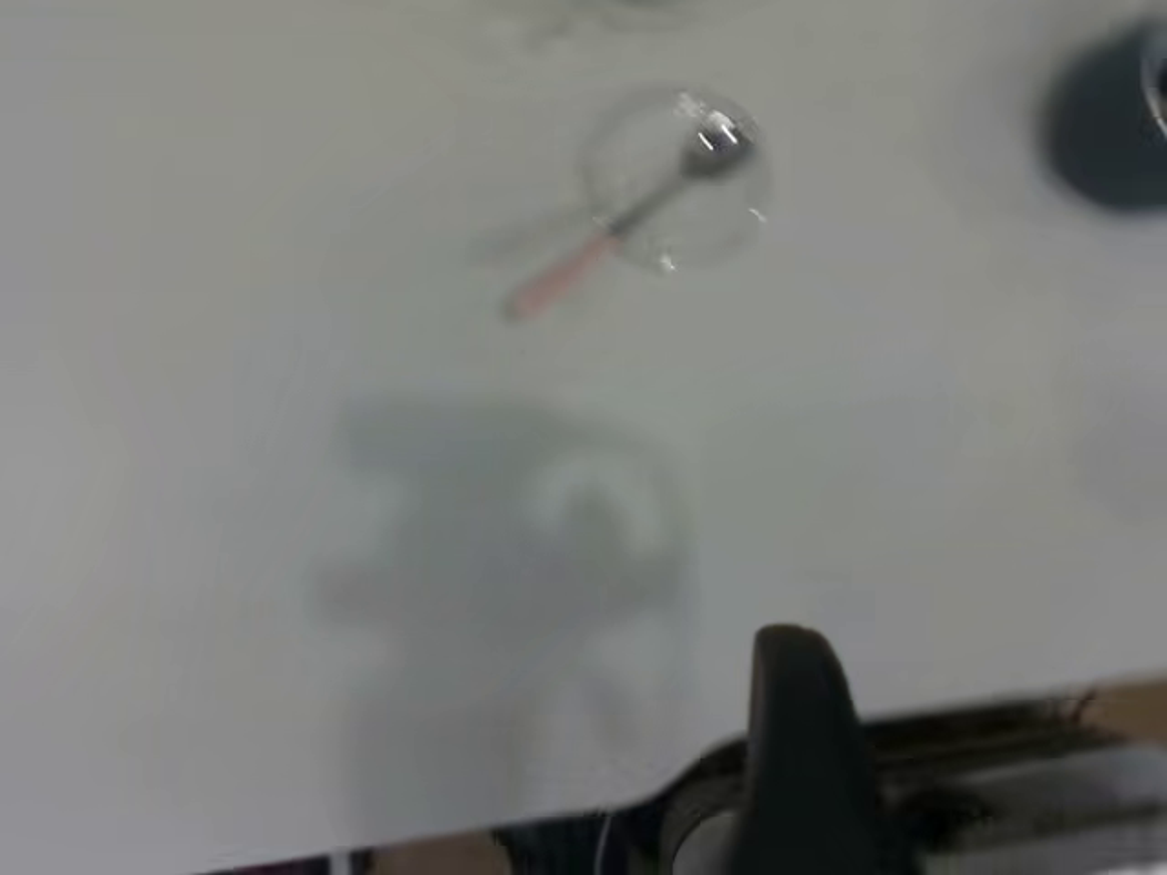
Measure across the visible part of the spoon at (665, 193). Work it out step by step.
Actual size ≈ 13.6 cm
Endpoints: (532, 316), (740, 126)
Size in the image = √((740 − 532)² + (316 − 126)²) = 282 px
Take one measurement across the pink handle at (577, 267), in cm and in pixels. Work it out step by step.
Actual size ≈ 6.2 cm
Endpoints: (510, 312), (617, 241)
Size in the image = √((617 − 510)² + (312 − 241)²) = 128 px
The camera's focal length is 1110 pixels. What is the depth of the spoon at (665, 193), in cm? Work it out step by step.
Distance = focal length × actual size ÷ size in the image = 1110 × 13.6 ÷ 282 = 53.5 cm
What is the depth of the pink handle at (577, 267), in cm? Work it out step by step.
Distance = focal length × actual size ÷ size in the image = 1110 × 6.2 ÷ 128 = 53.8 cm
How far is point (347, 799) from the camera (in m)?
0.53
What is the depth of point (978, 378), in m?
0.55
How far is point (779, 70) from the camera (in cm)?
54.0
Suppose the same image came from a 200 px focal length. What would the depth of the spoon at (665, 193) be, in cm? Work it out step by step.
Distance = focal length × actual size ÷ size in the image = 200 × 13.6 ÷ 282 = 9.6 cm
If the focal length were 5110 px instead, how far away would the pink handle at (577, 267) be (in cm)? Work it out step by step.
Distance = focal length × actual size ÷ size in the image = 5110 × 6.2 ÷ 128 = 247.5 cm
